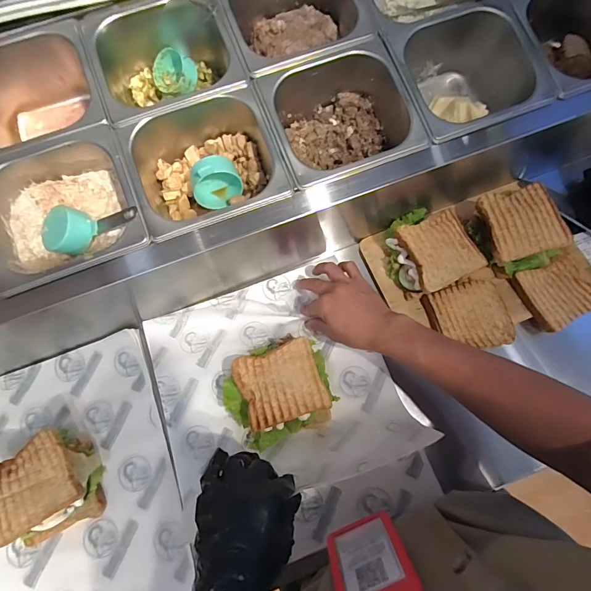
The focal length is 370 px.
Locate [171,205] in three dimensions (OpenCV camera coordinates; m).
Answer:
(-0.165, -0.119, 0.497)

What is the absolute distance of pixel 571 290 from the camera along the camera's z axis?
0.52 m

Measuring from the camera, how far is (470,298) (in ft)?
1.72

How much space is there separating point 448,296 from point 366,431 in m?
0.22

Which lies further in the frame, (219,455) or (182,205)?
(182,205)

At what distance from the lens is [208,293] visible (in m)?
0.56

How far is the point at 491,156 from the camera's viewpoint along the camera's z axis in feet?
1.93

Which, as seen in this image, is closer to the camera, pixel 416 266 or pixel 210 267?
pixel 416 266

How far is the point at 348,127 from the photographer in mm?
524

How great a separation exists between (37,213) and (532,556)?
60.2 centimetres

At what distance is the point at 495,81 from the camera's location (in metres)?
0.52

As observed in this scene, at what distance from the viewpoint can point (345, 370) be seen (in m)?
0.52

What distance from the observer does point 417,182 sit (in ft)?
1.85

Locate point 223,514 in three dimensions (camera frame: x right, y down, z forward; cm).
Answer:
(-6.4, 19.5, 33.1)

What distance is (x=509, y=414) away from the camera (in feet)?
1.14

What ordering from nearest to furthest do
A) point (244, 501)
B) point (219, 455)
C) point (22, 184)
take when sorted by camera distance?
point (244, 501) < point (219, 455) < point (22, 184)

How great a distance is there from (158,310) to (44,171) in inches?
8.87

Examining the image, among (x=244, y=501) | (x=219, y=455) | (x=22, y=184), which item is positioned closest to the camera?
(x=244, y=501)

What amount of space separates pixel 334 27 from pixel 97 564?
0.77 m

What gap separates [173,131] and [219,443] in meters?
0.42

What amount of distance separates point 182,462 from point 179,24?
0.59 metres

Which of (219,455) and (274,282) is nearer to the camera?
(219,455)

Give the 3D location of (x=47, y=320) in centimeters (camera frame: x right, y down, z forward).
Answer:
(-36.0, 3.6, 54.1)
